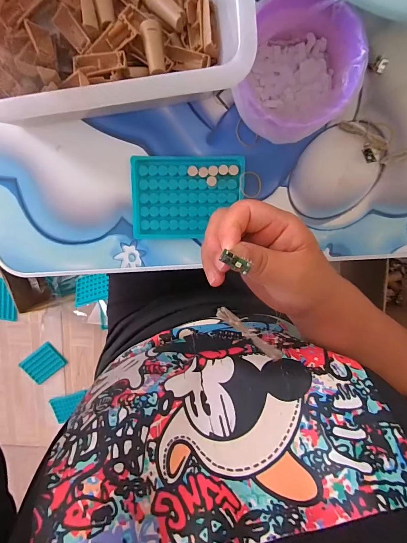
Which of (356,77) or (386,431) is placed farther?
(356,77)

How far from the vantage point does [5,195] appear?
1.233 ft

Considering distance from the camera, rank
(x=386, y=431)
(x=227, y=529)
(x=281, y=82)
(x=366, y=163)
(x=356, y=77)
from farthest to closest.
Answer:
(x=366, y=163) → (x=281, y=82) → (x=356, y=77) → (x=386, y=431) → (x=227, y=529)

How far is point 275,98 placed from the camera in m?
0.333

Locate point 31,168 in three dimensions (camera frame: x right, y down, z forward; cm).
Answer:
(-20.2, -12.0, 36.7)

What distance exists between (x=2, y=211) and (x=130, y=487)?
34.2 centimetres

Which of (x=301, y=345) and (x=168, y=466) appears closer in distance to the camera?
(x=168, y=466)

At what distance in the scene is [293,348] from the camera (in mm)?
281

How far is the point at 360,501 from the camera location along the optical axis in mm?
191

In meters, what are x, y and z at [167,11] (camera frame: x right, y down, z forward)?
(-0.036, -0.254, 0.304)

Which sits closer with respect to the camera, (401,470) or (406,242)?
(401,470)

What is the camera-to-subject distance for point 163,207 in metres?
0.374

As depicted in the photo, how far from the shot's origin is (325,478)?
0.207 m

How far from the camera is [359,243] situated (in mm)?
387

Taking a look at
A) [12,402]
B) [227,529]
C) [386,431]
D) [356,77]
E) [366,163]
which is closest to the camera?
[227,529]

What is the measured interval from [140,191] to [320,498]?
331mm

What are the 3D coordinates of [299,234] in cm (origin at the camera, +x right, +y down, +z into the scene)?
(7.1, -2.7, 23.0)

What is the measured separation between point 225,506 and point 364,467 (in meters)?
0.094

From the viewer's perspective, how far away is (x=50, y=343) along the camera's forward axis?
0.968 meters

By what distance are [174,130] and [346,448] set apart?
0.346 m

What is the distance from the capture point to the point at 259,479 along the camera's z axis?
0.710 ft

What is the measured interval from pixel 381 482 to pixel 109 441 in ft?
0.579

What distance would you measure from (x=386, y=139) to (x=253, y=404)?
33.3 centimetres
